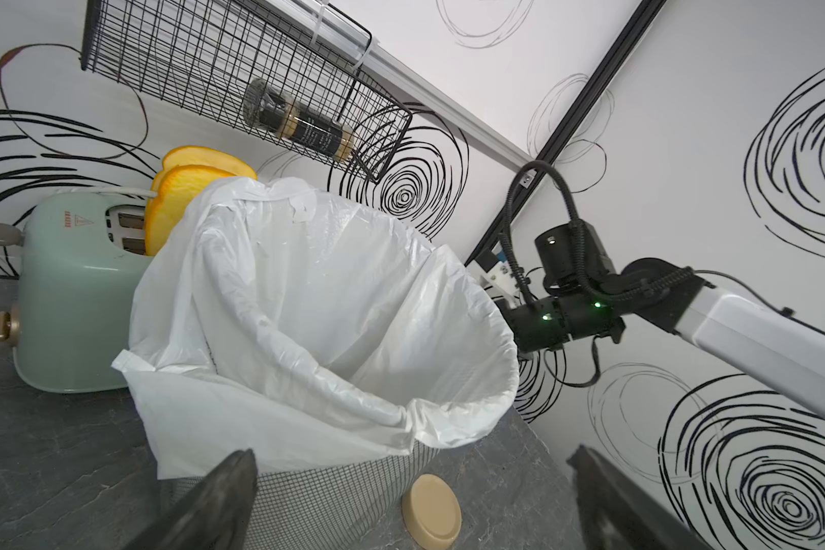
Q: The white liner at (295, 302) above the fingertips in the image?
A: Yes.
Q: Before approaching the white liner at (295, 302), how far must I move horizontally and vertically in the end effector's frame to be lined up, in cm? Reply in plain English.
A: The in-plane displacement from the gripper axis to the white liner at (295, 302) amounts to 12.2 cm to the left and 10.5 cm down.
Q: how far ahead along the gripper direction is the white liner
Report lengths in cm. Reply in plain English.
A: In the gripper's forward direction, the gap from the tips to the white liner measures 24.5 cm.
